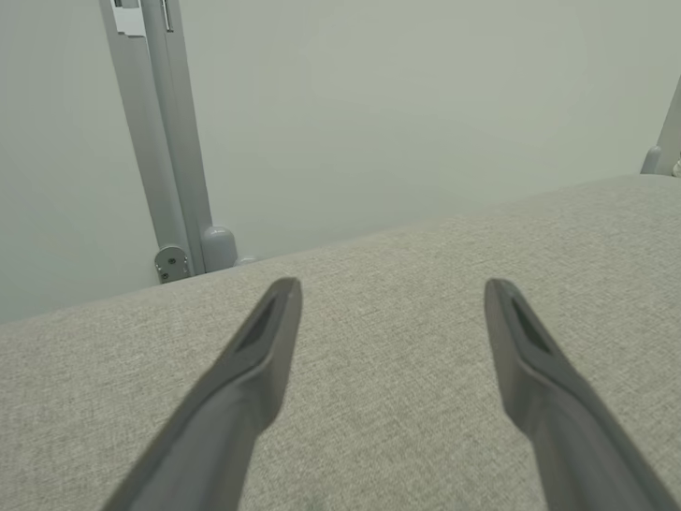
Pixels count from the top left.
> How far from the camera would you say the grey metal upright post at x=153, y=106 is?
Roughly 49.4 cm from the viewpoint.
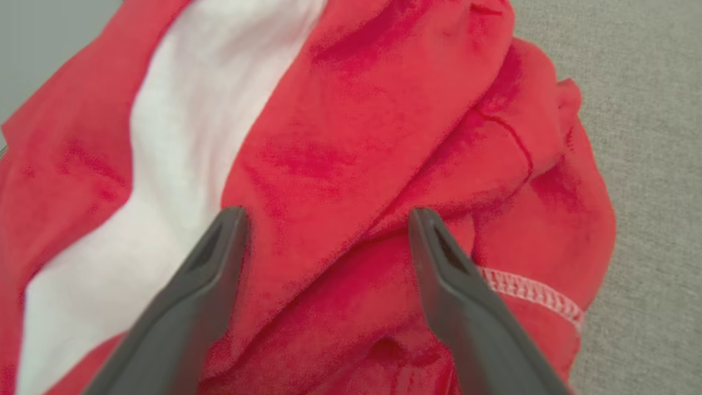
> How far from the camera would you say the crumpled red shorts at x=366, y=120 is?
Roughly 12.1 cm from the viewpoint.
